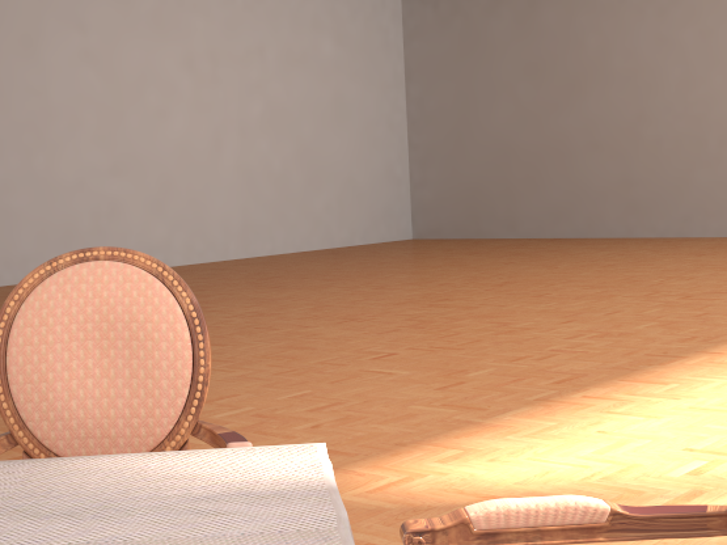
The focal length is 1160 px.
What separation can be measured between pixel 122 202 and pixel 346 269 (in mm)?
3244

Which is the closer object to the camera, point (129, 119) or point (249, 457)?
point (249, 457)

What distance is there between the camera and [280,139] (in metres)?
16.9

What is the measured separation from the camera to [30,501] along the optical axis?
4.33 ft

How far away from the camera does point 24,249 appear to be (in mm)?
13582

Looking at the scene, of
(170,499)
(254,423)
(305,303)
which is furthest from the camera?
(305,303)

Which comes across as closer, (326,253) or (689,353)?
(689,353)

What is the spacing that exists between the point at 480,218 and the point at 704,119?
3890 mm

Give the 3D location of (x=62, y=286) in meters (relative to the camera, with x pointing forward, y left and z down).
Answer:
(2.00, 0.53, 0.02)

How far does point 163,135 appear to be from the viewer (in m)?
15.2

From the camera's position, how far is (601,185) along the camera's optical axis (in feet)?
56.1

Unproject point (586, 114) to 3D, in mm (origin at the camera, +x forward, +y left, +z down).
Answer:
(17155, -3233, -2305)

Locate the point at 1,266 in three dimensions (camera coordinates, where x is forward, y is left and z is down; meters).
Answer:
(13.35, 4.23, -0.07)

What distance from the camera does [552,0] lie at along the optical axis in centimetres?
1732

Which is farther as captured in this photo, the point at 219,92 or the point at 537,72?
the point at 537,72

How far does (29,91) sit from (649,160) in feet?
28.1

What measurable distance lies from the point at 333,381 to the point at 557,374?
44.5 inches

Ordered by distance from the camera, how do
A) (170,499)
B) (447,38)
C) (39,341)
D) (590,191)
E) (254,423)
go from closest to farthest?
(170,499)
(39,341)
(254,423)
(590,191)
(447,38)

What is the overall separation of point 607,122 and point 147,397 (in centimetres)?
1563

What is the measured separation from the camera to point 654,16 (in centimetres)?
1635

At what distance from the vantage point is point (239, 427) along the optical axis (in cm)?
494

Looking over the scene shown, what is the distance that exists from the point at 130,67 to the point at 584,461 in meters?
11.7

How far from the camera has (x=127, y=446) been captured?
78.7 inches
